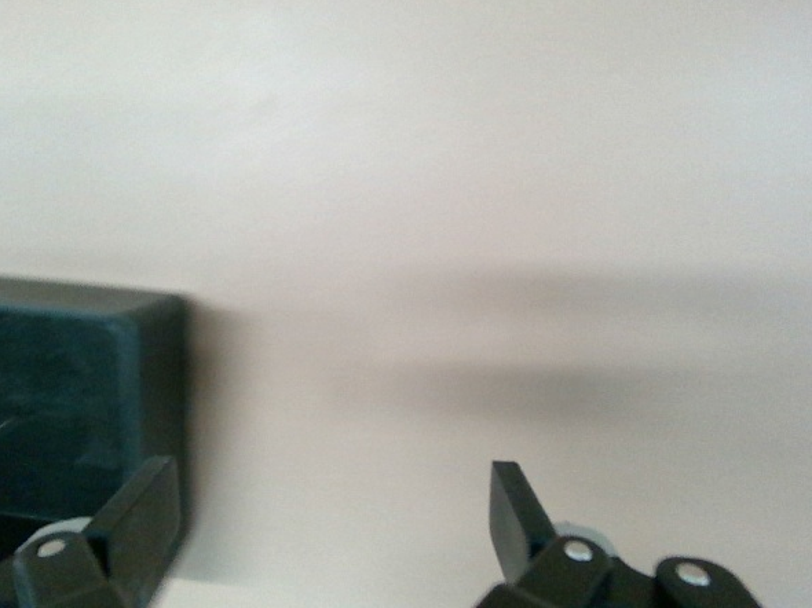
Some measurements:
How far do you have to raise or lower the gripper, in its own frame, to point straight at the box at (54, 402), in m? 0.07 meters down
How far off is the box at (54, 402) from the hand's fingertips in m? Around 0.35 meters
